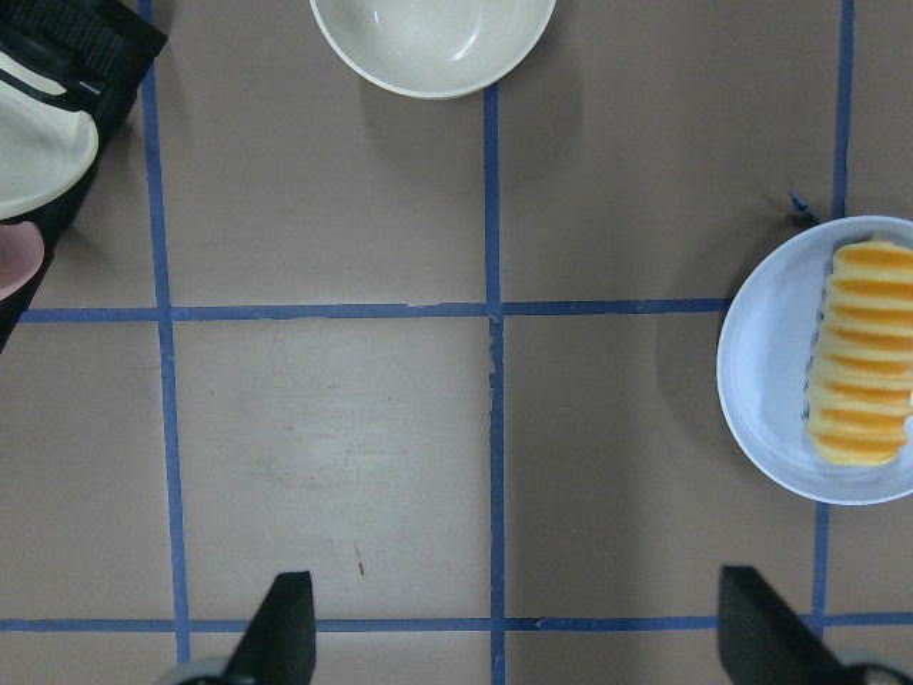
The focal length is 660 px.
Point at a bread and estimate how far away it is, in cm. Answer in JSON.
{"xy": [860, 374], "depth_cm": 43.3}
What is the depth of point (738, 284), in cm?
47.3
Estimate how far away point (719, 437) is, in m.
0.486
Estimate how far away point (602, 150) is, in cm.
46.4
